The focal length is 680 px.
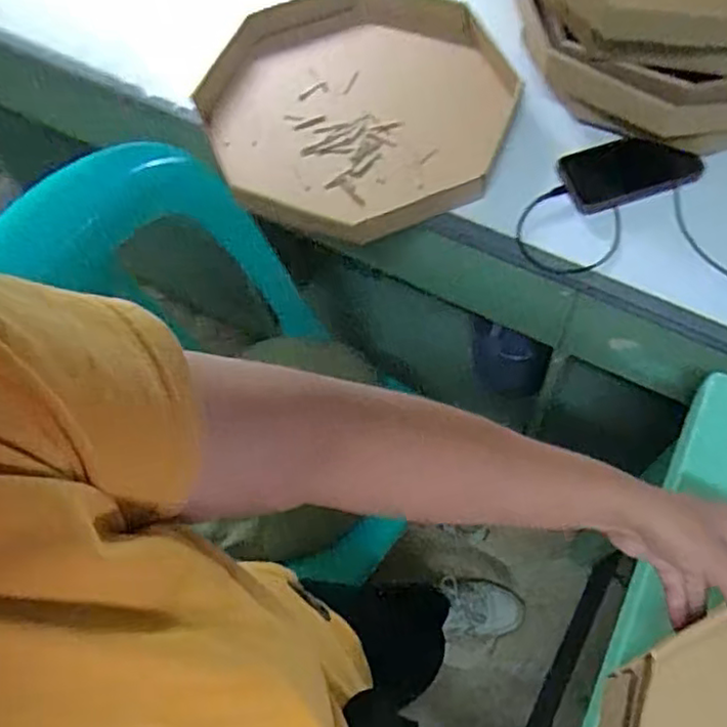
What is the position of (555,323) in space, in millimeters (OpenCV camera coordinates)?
(244, -50, 831)

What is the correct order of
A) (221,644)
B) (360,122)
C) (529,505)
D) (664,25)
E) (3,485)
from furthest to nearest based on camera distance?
1. (360,122)
2. (664,25)
3. (529,505)
4. (221,644)
5. (3,485)

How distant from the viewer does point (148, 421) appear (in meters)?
0.248

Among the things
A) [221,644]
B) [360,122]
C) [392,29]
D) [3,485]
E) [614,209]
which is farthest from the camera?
[392,29]

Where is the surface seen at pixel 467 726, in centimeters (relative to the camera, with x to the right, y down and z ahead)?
(19.0, 65.6, 117.0)

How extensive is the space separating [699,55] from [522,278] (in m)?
0.281

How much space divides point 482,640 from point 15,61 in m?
1.272

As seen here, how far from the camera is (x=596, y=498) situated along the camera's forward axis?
0.407 m

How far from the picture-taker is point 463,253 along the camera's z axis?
2.607ft

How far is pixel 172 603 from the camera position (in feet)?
0.741

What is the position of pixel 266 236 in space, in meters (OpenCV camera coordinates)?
(-0.127, -0.173, 0.964)

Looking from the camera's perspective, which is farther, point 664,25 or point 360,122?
point 360,122

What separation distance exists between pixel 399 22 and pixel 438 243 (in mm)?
322

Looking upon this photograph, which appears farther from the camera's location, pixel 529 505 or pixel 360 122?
pixel 360 122

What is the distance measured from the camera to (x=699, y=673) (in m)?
0.648

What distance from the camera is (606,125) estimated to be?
759 millimetres

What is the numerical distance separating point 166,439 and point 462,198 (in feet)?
1.813

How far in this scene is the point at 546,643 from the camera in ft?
3.958

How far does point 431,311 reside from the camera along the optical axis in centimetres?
113.6

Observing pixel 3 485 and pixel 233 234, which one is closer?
pixel 3 485

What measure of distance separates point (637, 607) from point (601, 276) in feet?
1.102

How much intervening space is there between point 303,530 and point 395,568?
24.1 centimetres

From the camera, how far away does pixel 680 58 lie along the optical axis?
0.657 meters
